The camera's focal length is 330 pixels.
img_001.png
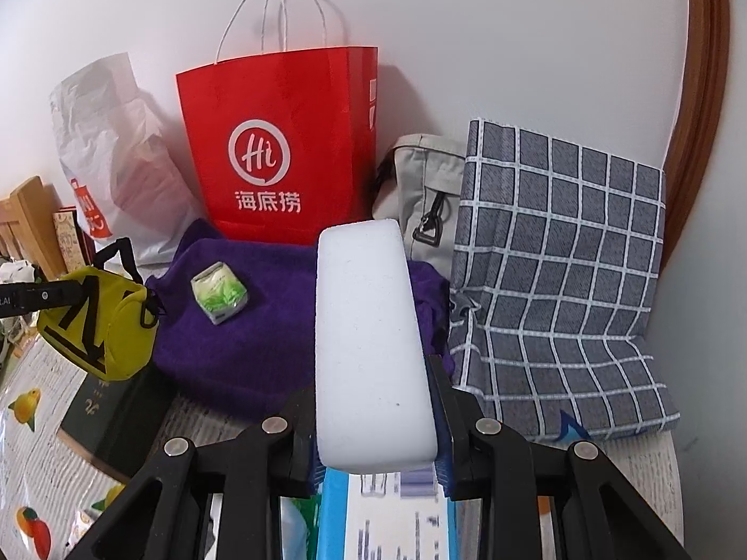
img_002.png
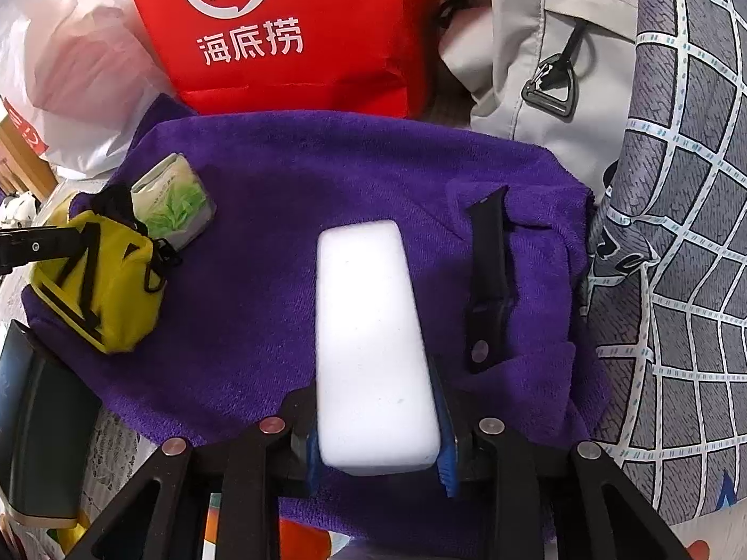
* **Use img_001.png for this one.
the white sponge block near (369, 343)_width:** 31 millimetres
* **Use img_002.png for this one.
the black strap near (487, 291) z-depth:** 153 millimetres
